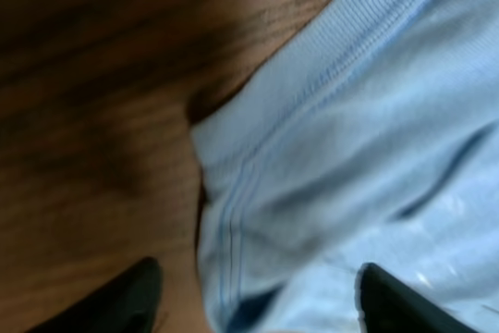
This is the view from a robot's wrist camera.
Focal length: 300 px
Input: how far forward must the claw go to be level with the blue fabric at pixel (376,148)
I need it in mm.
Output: about 41 mm
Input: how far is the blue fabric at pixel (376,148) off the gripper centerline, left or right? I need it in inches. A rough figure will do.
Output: 2 in right
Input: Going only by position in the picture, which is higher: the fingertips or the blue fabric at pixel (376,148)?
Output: the blue fabric at pixel (376,148)
